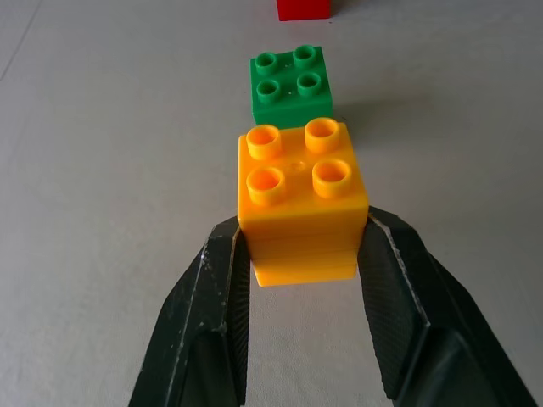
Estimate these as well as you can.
the green cube at <290, 85> depth (from camera) - 131 millimeters
d(the point at <190, 220>, the yellow cube at <301, 199>) - 83 millimeters
the point at <214, 249> observed depth - 76 millimeters
distance from the point at <471, 46> to the green cube at <290, 85> - 109 millimeters
distant one of the yellow cube at <301, 199>, the point at <328, 100> - The point at <328, 100>
depth at the point at <89, 386> - 129 millimeters
camera depth of the point at <332, 210> - 82 millimeters
the point at <471, 46> camera range - 171 millimeters
